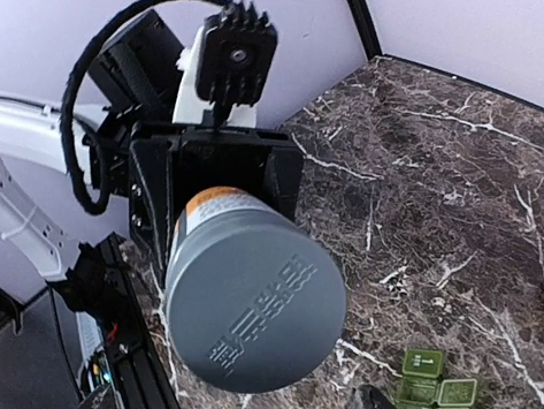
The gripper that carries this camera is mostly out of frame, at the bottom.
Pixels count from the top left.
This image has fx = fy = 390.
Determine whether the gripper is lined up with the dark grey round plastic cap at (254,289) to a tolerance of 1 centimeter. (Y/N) N
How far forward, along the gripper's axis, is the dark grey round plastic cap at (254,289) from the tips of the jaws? 2.0 centimeters from the fingertips.
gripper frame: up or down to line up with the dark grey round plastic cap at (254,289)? The gripper should go up.
